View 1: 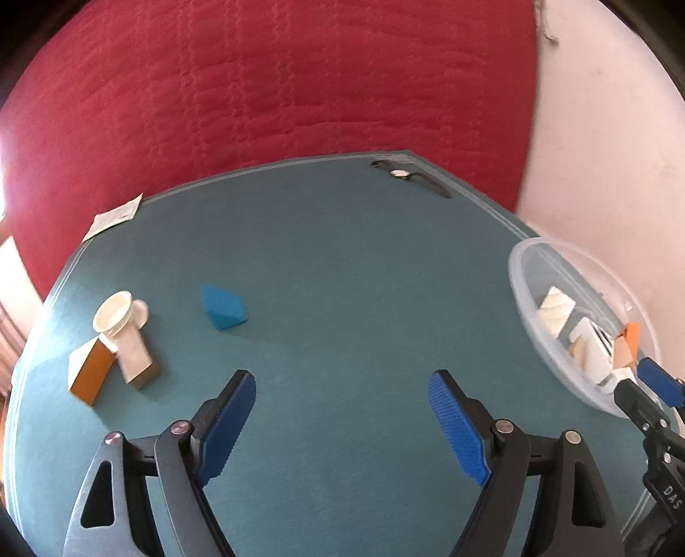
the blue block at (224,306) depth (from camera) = 19.6 cm
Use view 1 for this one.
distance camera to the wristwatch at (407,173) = 41.8 cm
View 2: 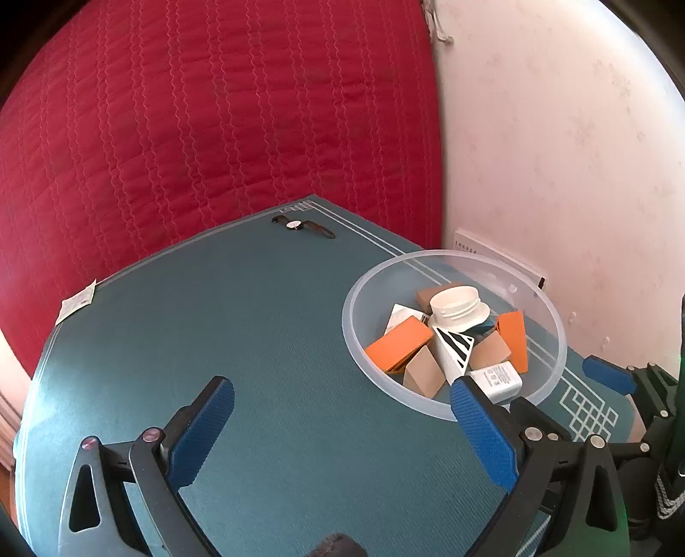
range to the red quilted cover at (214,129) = 46.8 cm
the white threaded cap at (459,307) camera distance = 23.3 cm
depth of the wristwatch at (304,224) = 49.1 cm
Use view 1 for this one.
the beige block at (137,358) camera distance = 15.5 cm
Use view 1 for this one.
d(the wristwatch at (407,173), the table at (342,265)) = 27.6 cm
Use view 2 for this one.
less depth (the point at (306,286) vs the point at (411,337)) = the point at (411,337)
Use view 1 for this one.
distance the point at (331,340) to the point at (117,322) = 19.0 cm
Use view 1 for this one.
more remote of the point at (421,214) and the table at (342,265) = the point at (421,214)
